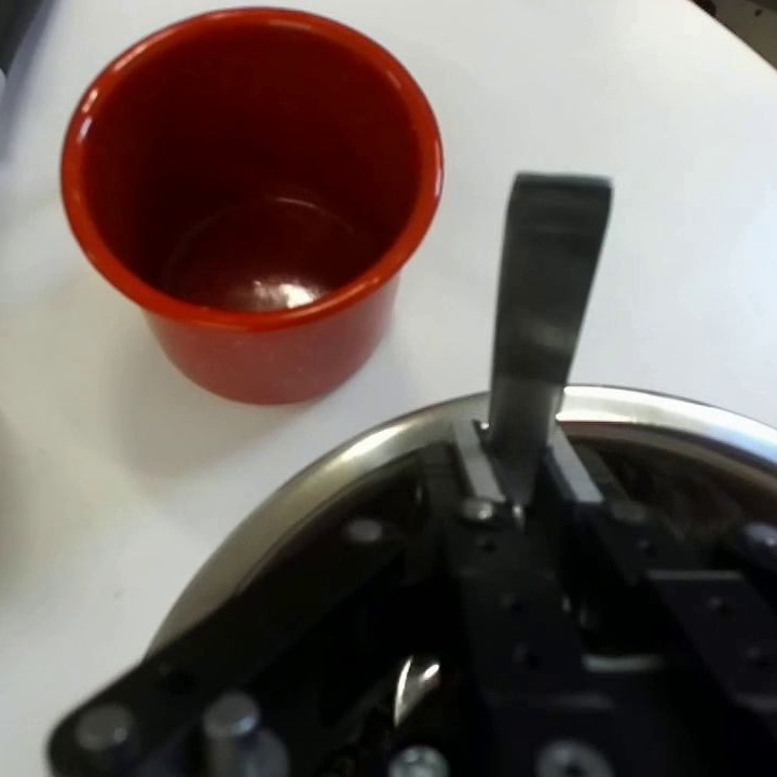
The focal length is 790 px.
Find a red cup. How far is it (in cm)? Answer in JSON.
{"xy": [253, 147], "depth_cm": 24.7}
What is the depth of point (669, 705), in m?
0.09
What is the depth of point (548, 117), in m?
0.29
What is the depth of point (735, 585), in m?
0.10
